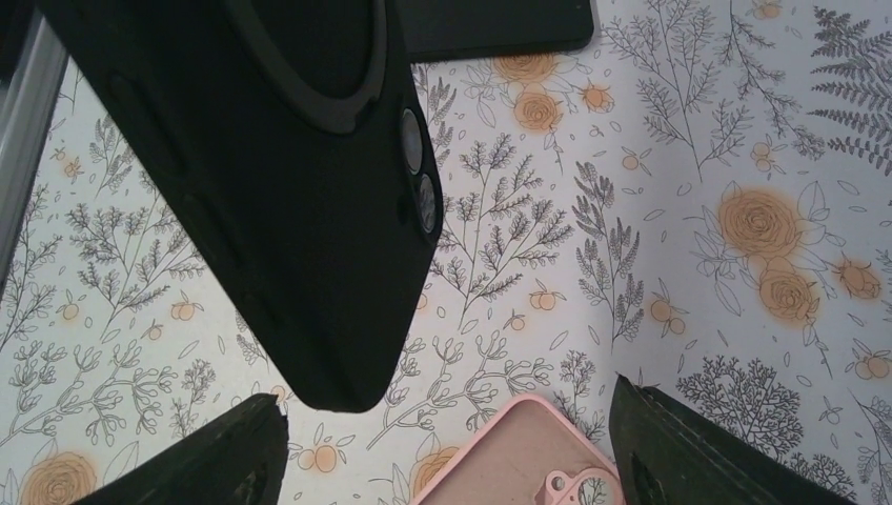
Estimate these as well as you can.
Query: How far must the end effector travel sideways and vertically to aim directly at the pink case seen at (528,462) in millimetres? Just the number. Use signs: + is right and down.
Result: [35, 115]
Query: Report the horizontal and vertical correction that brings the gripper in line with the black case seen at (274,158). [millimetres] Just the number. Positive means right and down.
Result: [-24, -58]
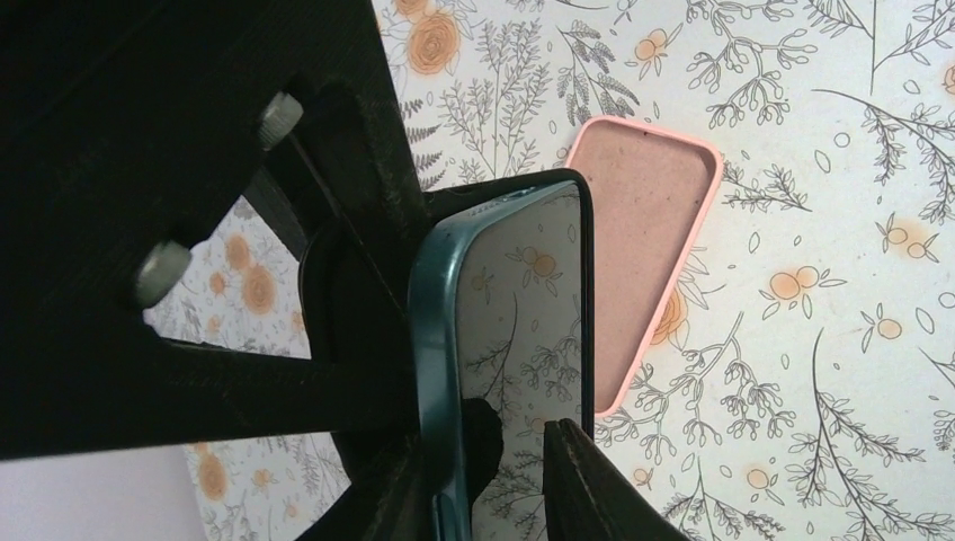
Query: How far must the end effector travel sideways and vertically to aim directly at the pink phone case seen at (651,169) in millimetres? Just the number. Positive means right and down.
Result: [85, -12]
